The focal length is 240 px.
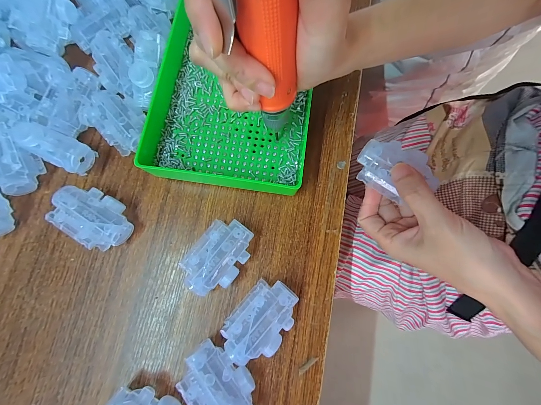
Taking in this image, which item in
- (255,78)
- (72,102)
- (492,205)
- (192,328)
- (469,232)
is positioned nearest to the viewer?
(255,78)

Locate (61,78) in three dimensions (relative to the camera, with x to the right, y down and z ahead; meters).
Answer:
(-0.209, -0.125, 0.243)

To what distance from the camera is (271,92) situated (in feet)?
0.49

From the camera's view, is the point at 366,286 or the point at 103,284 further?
the point at 366,286

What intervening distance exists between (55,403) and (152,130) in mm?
255

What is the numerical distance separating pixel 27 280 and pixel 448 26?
1.421 feet

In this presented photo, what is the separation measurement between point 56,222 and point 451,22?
0.37m

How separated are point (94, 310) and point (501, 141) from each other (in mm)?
456

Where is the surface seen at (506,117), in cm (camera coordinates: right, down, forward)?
(27.5, -10.0, 28.3)

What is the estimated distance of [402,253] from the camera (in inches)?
8.38

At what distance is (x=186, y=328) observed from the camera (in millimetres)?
221

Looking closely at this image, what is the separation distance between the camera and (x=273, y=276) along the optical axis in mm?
230

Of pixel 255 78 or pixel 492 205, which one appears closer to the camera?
pixel 255 78

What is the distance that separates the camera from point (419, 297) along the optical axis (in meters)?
0.30

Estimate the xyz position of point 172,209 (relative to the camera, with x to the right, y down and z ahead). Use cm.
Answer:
(-9.8, 0.7, 24.3)

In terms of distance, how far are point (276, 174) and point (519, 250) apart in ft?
0.86

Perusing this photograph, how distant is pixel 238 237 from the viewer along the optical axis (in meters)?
0.21

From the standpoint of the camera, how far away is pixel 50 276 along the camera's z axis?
0.23m

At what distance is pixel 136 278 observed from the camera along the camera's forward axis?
0.754 ft

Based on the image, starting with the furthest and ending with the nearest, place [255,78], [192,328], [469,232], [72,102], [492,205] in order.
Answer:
[492,205], [72,102], [192,328], [469,232], [255,78]

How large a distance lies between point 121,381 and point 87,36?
0.34 metres

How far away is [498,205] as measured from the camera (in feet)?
0.88

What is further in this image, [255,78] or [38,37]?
[38,37]
